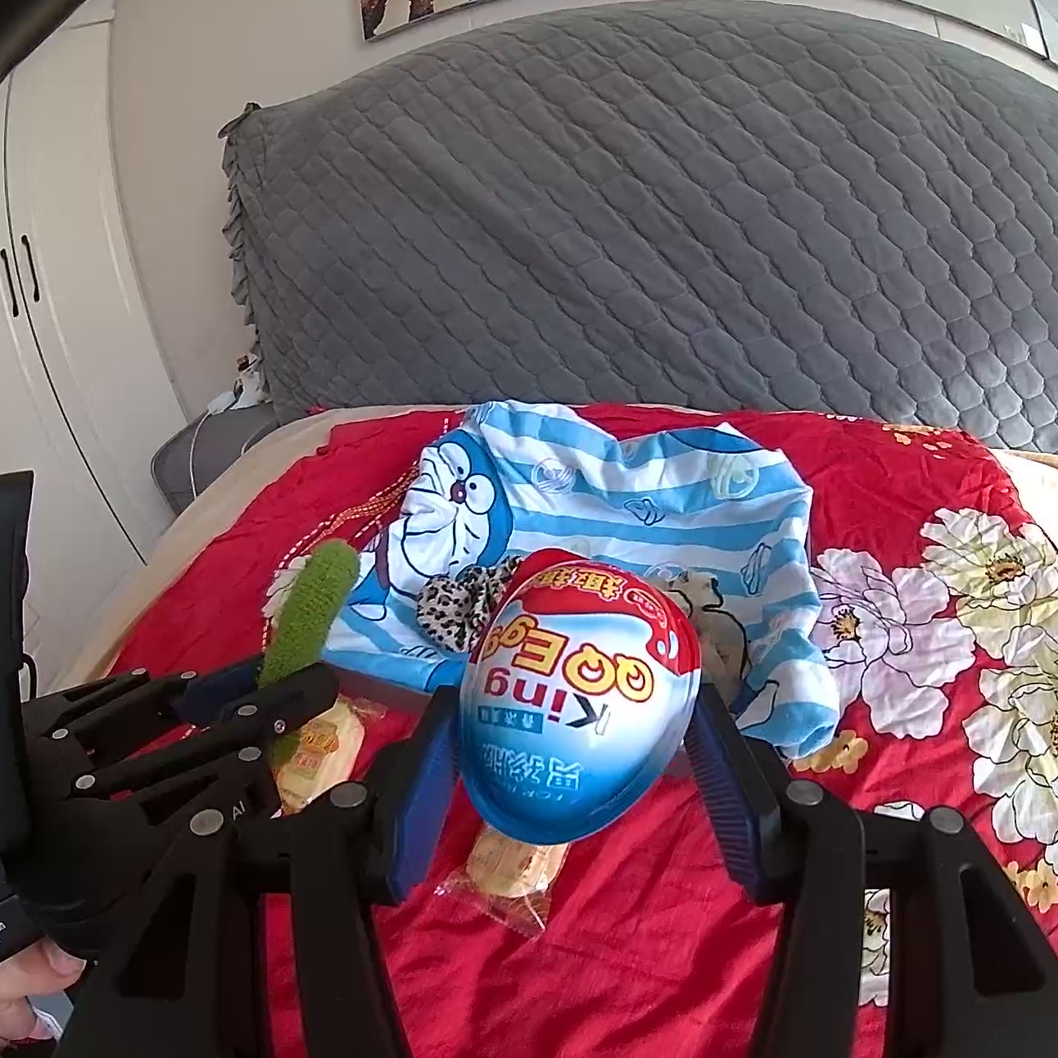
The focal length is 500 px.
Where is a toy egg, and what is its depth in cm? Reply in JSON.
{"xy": [580, 682], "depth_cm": 9.0}
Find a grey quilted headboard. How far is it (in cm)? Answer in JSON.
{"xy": [671, 202], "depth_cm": 46.3}
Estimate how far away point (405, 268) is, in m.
0.578
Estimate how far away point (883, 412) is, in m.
0.526
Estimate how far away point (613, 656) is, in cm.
9.3
